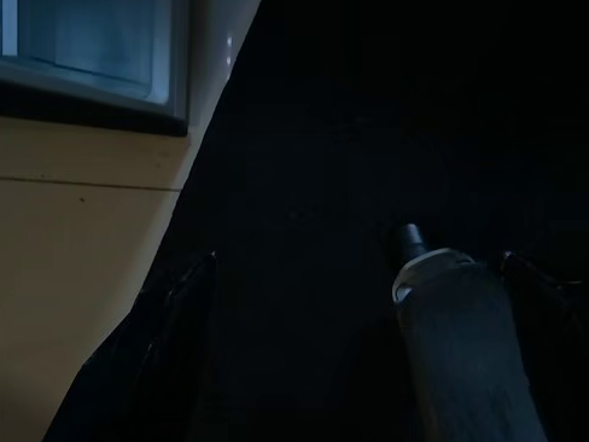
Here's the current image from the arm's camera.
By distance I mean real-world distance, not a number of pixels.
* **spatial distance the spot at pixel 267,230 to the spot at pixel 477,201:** 27.7 centimetres.
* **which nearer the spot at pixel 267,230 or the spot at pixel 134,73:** The spot at pixel 134,73.
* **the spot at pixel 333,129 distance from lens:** 63.6 centimetres.
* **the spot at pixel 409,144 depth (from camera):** 62.2 centimetres.
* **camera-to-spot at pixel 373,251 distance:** 64.3 centimetres.
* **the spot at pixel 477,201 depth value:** 61.4 centimetres.
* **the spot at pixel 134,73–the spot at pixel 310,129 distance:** 22.2 centimetres.
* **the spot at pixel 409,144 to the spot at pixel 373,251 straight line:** 14.7 centimetres.
